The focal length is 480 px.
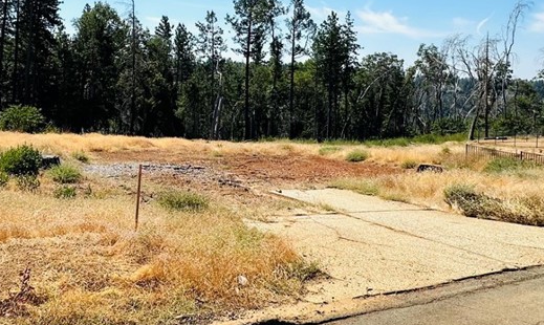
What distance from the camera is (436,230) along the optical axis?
9.25 m

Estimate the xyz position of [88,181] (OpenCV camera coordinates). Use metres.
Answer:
(-4.77, 0.52, 11.73)

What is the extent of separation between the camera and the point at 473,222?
10207 millimetres

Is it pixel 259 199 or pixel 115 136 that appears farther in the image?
pixel 115 136

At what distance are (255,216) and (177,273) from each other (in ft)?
15.0

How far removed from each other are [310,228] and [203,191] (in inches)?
189

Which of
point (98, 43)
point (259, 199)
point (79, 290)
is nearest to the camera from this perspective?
point (79, 290)

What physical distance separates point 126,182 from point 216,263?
28.4 feet

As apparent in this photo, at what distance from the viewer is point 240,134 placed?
258 ft

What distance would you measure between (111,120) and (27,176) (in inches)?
2012

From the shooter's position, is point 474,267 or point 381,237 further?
point 381,237

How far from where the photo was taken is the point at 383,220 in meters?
9.93

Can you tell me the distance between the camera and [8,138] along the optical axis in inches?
897

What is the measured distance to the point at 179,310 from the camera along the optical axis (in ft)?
13.4

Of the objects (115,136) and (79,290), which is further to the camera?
(115,136)

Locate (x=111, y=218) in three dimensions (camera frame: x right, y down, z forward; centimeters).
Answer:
(-230, 81, 655)

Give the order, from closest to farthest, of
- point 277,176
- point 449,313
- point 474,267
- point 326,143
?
1. point 449,313
2. point 474,267
3. point 277,176
4. point 326,143

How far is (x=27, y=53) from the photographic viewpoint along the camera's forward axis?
146ft

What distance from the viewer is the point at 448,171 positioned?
1885 cm

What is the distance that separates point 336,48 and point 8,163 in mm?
57997

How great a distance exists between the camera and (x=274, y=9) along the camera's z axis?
58.7 meters

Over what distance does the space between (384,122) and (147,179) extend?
72.2m

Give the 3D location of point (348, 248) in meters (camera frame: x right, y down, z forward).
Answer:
(1.01, 1.22, 7.26)
